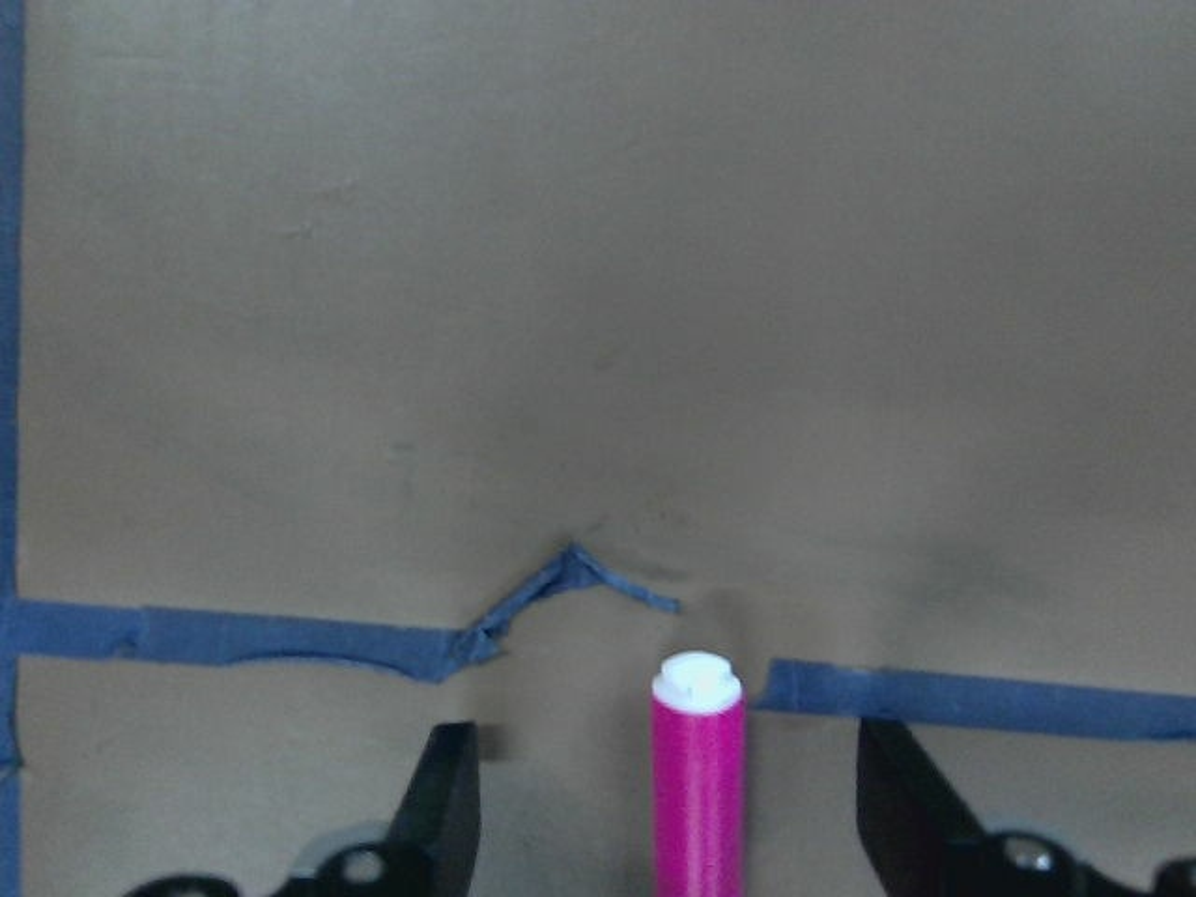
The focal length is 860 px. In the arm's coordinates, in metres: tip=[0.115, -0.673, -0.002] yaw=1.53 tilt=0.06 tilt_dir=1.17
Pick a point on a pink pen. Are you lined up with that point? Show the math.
Pink pen: pixel (696, 690)
Going straight down, the gripper lands at: (667, 767)
Error right in the picture ≈ 0.003 m
Error up in the picture ≈ 0.021 m
Picture right, in the arm's axes = (cos(yaw), sin(yaw)) = (cos(1.53), sin(1.53)) = (0.041, 0.999)
Picture up, in the arm's axes = (-sin(yaw), cos(yaw)) = (-0.999, 0.041)
Move = error right × picture right + error up × picture up = 0.003 × (0.041, 0.999) + 0.021 × (-0.999, 0.041) = (-0.021, 0.004) m
New position = tip + move = (0.115, -0.673) + (-0.021, 0.004) = (0.094, -0.669) m
Length of the move = √((-0.021)² + 0.004²) = 0.021 m
Lined up (within 0.02 m)? 0.021 ≥ 0.02, so no
